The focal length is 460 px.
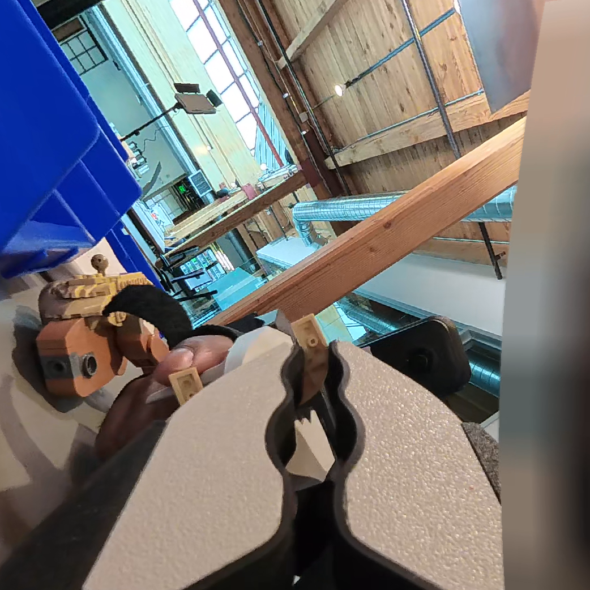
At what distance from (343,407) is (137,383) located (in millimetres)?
157

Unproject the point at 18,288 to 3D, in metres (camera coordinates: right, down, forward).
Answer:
(-0.179, 0.001, 0.314)

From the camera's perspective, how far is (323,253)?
5.897ft

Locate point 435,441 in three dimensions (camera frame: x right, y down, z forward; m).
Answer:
(0.028, 0.029, 0.084)

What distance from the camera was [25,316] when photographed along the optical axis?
0.293m

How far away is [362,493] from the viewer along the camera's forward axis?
72mm

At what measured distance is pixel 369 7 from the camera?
4488 mm

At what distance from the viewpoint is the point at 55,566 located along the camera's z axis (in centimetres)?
6.1

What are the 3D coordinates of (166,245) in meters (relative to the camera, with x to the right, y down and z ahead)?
(-1.351, -0.440, 5.185)

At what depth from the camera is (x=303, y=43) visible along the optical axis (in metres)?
5.360

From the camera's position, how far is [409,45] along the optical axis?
165.84 inches

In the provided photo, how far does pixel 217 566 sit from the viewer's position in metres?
0.060

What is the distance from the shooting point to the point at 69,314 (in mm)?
258
